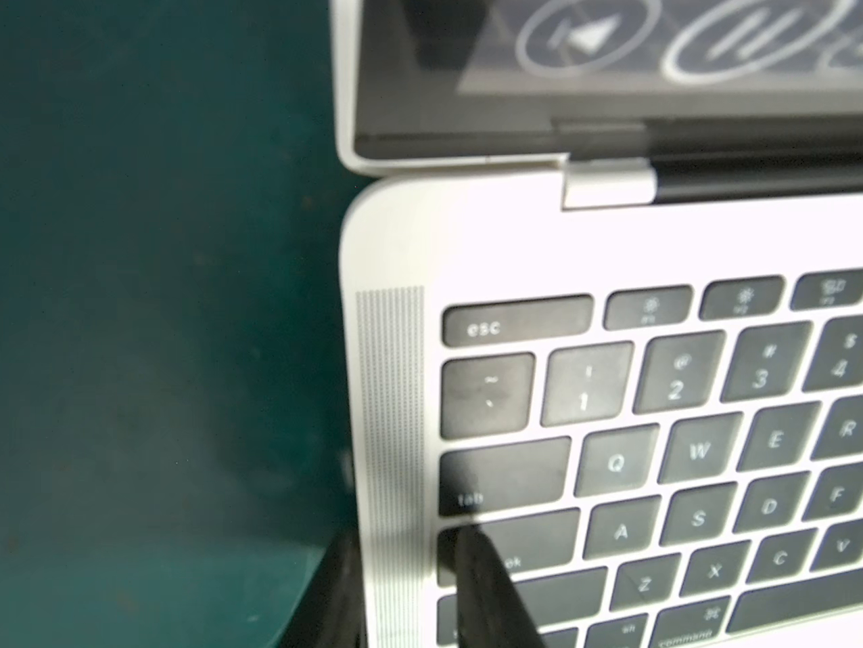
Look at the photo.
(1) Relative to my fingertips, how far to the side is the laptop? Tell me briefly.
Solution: 0.048 m right, approximately.
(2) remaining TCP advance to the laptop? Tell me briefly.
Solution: The laptop is 0.008 m ahead.
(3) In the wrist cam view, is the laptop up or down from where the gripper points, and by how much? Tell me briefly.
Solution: The laptop is 0.063 m up.
